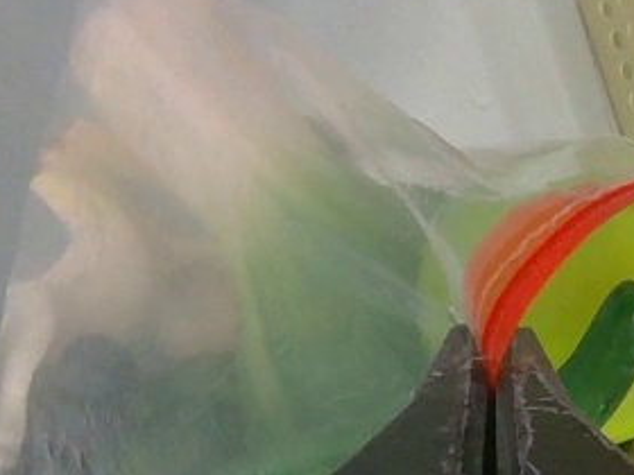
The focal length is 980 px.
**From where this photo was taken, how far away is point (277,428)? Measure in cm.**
approximately 37.1 centimeters

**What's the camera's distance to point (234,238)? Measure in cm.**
approximately 39.2 centimeters

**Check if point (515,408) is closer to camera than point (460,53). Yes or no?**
yes

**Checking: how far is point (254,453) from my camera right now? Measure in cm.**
approximately 37.2 centimeters

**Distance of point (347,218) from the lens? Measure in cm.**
approximately 39.2 centimeters

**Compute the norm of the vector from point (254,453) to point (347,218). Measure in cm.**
approximately 9.6 centimeters

